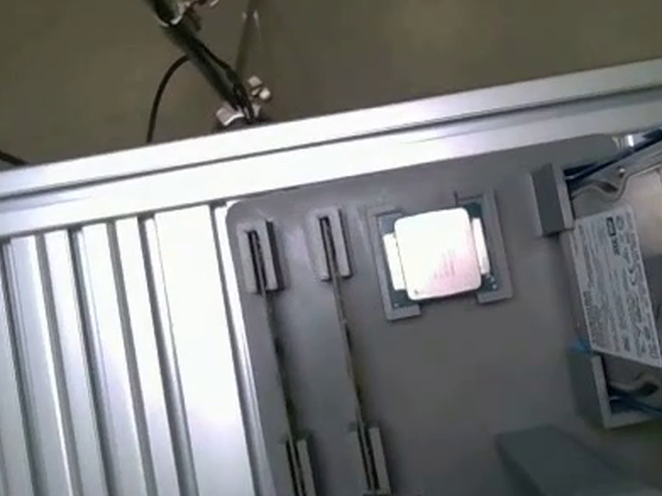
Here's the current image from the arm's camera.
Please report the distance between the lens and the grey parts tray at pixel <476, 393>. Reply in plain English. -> The z-distance from the camera to the grey parts tray at pixel <476, 393> is 13.1 in.
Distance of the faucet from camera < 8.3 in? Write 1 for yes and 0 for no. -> This image doesn't seem to have a faucet in it.
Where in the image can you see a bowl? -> I'd need a view that shows the bowl, and this one doesn't.
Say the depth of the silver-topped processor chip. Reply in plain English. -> Seen from the camera, the silver-topped processor chip lies at a depth of 12.8 in.
